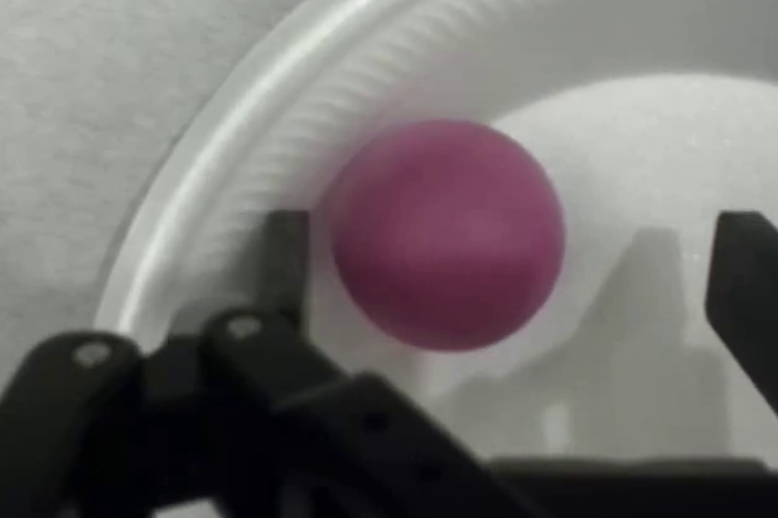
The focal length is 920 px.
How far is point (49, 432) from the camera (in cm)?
9.9
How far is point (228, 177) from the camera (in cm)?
15.5
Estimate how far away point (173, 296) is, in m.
0.157
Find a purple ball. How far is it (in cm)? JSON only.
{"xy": [444, 217], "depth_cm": 14.8}
